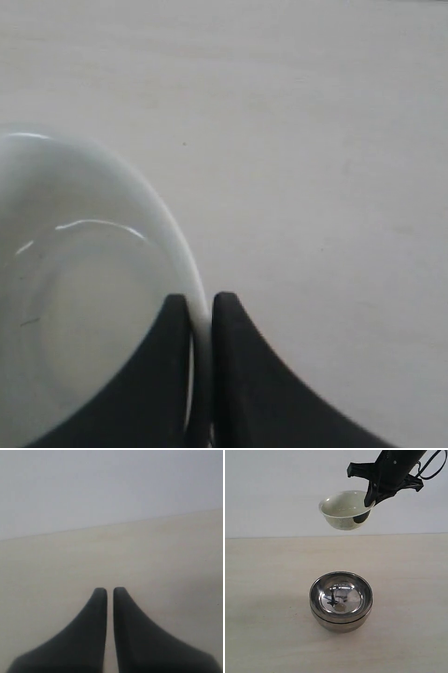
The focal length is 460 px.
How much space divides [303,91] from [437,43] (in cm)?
9.5

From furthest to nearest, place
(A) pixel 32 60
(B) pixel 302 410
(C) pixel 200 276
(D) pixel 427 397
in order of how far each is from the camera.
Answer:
1. (A) pixel 32 60
2. (C) pixel 200 276
3. (D) pixel 427 397
4. (B) pixel 302 410

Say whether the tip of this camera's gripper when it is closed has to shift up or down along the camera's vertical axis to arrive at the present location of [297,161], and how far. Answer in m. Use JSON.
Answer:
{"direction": "up", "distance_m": 0.073}

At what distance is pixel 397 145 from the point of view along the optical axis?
32.9 cm

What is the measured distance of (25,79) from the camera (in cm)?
41.6

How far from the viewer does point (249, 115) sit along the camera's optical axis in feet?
1.177

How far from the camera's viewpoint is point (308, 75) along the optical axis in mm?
350

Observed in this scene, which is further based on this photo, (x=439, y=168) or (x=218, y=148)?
(x=218, y=148)

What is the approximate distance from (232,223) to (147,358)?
27.1cm

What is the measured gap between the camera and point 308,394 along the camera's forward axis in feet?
0.249

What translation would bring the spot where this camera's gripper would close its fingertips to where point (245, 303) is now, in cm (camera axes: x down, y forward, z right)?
(3.2, 22.4, 2.2)

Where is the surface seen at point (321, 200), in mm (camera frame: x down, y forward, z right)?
(-17, 339, 71)

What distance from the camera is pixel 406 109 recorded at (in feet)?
1.082

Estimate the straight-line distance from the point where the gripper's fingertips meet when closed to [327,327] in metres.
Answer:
0.227

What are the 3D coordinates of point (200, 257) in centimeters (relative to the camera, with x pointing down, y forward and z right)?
(2.6, 35.7, -1.8)

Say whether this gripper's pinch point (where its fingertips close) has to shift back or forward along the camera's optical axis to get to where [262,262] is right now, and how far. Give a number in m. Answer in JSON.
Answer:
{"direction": "forward", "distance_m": 0.224}

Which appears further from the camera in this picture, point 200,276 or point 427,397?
point 200,276

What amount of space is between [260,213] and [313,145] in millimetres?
65

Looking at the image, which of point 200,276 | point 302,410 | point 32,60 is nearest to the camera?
point 302,410

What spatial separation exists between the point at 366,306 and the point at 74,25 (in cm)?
34.2

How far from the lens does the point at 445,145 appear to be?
0.321 m

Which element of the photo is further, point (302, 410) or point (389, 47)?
point (389, 47)

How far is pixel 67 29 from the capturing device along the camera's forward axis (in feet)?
1.342

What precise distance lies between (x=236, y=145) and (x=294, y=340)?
152 millimetres

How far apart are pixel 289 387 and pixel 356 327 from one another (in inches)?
10.41

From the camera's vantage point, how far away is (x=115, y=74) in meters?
0.392

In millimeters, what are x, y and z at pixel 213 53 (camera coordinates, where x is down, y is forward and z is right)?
(-139, 371, -9)
